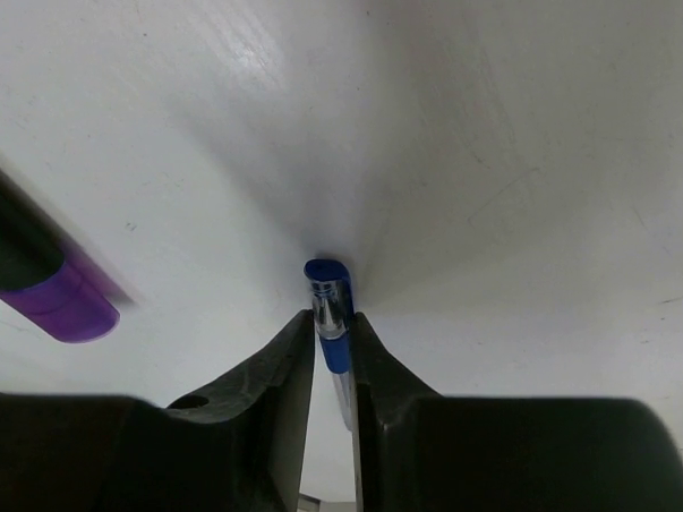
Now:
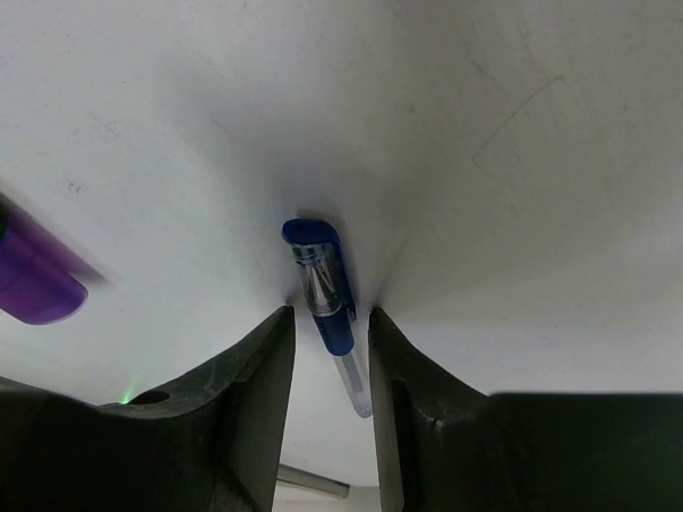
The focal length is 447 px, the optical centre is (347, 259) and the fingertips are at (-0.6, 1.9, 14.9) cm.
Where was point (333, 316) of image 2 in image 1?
[338, 339]
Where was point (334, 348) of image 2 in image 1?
[335, 367]
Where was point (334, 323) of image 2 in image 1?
[338, 345]
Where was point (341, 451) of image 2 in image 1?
[321, 466]
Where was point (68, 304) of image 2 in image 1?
[103, 325]
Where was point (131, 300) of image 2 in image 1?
[154, 321]
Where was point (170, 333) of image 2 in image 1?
[182, 351]
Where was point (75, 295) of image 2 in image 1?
[110, 317]
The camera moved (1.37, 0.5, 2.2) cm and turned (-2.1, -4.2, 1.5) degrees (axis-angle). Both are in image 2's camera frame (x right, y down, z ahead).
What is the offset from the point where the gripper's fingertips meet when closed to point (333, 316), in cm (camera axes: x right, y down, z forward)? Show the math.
Match in image 1: (338, 339)
Lens distortion: small
With the camera's turn undone = (338, 339) rotated by (2.1, 4.2, -1.5) degrees = (373, 322)
Disparity in x = 373 - 333 = 40 px
Pixels from centre = 373 - 347 = 26 px
Depth = (focal length × move right - pixels from centre × move ahead) / disparity = (447 × 1.37 - 26 × 2.2) / 40 = (612.39 - 57.2) / 40 = 555.19 / 40 = 13.9 cm
Right of the camera = (x - centre x) × depth / focal length = (333 - 347) × 13.9 / 447 = -0.4 cm
Down from the camera = (y - centre y) × depth / focal length = (316 - 259) × 13.9 / 447 = 1.8 cm
From the fingertips = (right, down, depth) - fingertips = (-0.4, 1.8, 13.9) - (-0.6, 1.9, 14.9) = (0.2, -0.1, -1.0) cm
Between the fingers? yes
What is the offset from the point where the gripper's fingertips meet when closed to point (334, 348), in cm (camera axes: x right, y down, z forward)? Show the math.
Match in image 1: (335, 367)
Lens distortion: small
With the camera's turn undone = (335, 367) rotated by (2.1, 4.2, -1.5) degrees = (370, 350)
Disparity in x = 370 - 334 = 36 px
Pixels from centre = 370 - 347 = 23 px
Depth = (focal length × move right - pixels from centre × move ahead) / disparity = (447 × 1.37 - 23 × 2.2) / 36 = (612.39 - 50.6) / 36 = 561.79 / 36 = 15.6 cm
Right of the camera = (x - centre x) × depth / focal length = (334 - 347) × 15.6 / 447 = -0.5 cm
Down from the camera = (y - centre y) × depth / focal length = (348 - 259) × 15.6 / 447 = 3.1 cm
From the fingertips = (right, down, depth) - fingertips = (-0.5, 3.1, 15.6) - (-0.6, 1.9, 14.9) = (0.1, 1.2, 0.7) cm
Between the fingers? maybe
